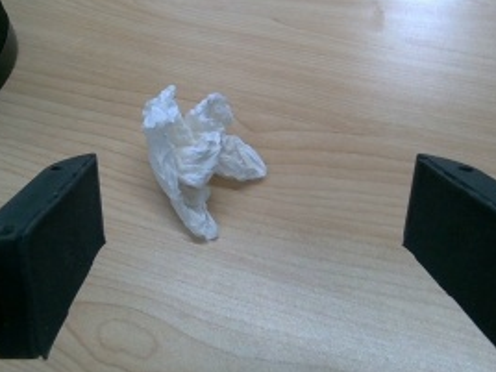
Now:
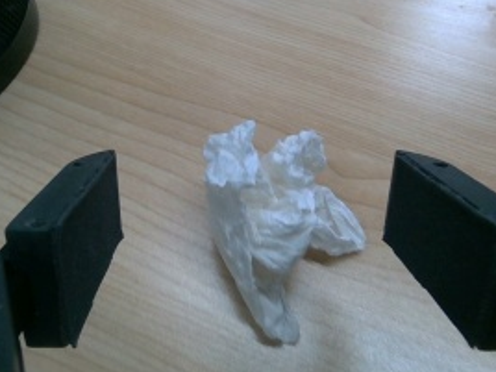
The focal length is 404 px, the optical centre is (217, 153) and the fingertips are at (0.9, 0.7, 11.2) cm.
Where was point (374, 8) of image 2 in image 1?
[284, 10]
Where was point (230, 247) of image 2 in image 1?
[163, 172]
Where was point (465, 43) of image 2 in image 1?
[350, 29]
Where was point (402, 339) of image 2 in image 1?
[297, 231]
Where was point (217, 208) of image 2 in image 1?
[150, 146]
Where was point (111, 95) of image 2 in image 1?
[78, 93]
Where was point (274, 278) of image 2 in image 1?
[196, 194]
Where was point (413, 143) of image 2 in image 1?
[309, 104]
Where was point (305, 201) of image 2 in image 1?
[212, 137]
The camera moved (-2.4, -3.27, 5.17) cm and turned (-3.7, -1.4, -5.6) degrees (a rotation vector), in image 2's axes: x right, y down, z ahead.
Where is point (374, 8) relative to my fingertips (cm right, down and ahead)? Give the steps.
In image 1: (284, 10)
Lens distortion: small
Corrected for the turn = (284, 10) rotated by (3.7, 1.4, 5.6) degrees = (311, -13)
Shift in x = 311 - 374 = -63 px
Pixels from centre = 311 - 217 = 94 px
Depth = (focal length * move right - pixels from centre * move ahead) / shift = (404 * (-2.4) - 94 * 5.17) / (-63) = (-969.6 - 485.98) / (-63) = -1455.58 / (-63) = 23.1 cm
Right of the camera = (x - centre x) * depth / focal length = (374 - 217) * 23.1 / 404 = 9.0 cm
Down from the camera = (y - centre y) * depth / focal length = (8 - 153) * 23.1 / 404 = -8.3 cm
Offset = (right, down, depth) - fingertips = (9.0, -8.3, 23.1) - (0.9, 0.7, 11.2) = (8.1, -9.0, 11.9) cm
Would the fingertips close on that exact spot? no
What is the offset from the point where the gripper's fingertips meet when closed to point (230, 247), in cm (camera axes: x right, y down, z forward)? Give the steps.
In image 1: (163, 172)
Lens distortion: small
Corrected for the turn = (163, 172) rotated by (3.7, 1.4, 5.6) degrees = (173, 141)
Shift in y = 141 - 247 = -106 px
Pixels from centre = 141 - 153 = -12 px
Depth = (focal length * move down - pixels from centre * move ahead) / shift = (404 * (-3.27) - (-12) * 5.17) / (-106) = (-1321.08 - (-62.04)) / (-106) = -1259.04 / (-106) = 11.9 cm
Right of the camera = (x - centre x) * depth / focal length = (230 - 217) * 11.9 / 404 = 0.4 cm
Down from the camera = (y - centre y) * depth / focal length = (247 - 153) * 11.9 / 404 = 2.8 cm
Offset = (right, down, depth) - fingertips = (0.4, 2.8, 11.9) - (0.9, 0.7, 11.2) = (-0.5, 2.1, 0.7) cm
Would the fingertips close on that exact spot? no
